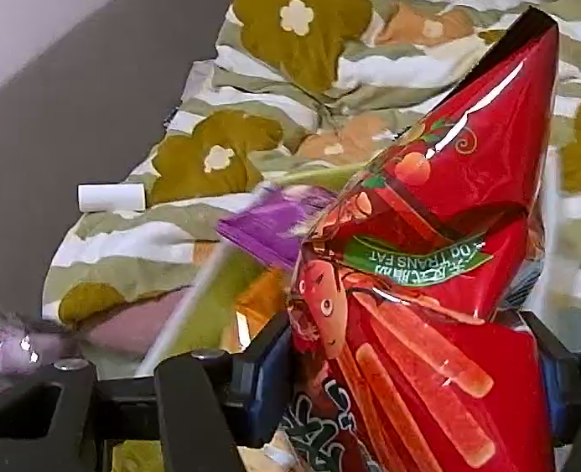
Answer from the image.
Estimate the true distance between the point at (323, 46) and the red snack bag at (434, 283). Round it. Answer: ~115 cm
